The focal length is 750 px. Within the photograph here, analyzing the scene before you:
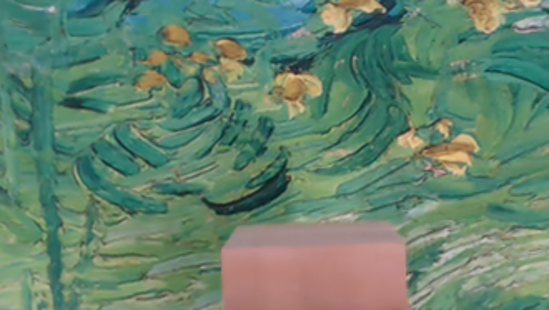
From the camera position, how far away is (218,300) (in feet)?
1.17

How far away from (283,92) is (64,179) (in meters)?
0.11

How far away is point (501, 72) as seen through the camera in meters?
0.34

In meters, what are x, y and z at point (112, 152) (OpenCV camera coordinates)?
(-0.074, -0.001, 0.351)

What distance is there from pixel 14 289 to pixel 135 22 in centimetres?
13.5

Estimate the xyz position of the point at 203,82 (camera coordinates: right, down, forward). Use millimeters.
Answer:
(-32, -33, 345)

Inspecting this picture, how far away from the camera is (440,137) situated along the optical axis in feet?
1.13

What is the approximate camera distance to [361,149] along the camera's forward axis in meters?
0.35

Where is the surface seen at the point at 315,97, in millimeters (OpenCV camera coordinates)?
(19, -27, 346)

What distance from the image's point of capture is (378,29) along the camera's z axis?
341 mm

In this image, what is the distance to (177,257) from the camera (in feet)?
1.17

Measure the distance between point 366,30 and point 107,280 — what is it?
167mm

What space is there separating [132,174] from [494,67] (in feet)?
0.57

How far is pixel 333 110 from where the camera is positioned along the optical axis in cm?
34.6

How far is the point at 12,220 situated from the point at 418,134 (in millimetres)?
191

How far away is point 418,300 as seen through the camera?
13.89 inches

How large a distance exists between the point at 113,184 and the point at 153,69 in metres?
0.06

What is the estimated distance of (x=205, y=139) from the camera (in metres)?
0.35
